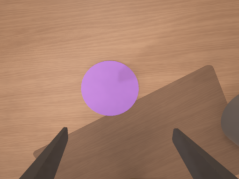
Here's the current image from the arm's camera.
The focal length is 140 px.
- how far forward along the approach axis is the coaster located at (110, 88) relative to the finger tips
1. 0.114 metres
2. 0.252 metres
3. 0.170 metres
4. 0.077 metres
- 1
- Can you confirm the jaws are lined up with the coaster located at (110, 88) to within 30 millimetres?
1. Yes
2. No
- 1
